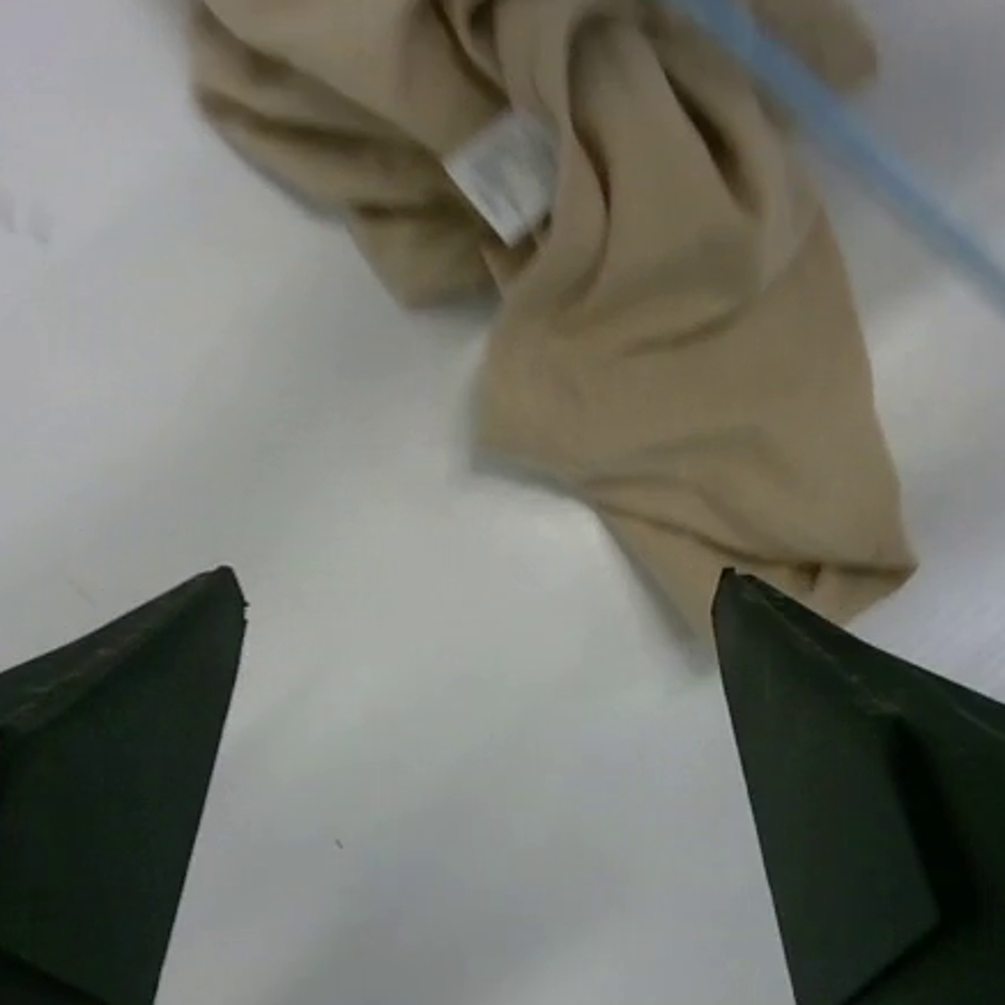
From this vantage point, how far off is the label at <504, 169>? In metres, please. 0.287 m or so.
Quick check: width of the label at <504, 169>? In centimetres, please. Around 3.4 cm, I'd say.
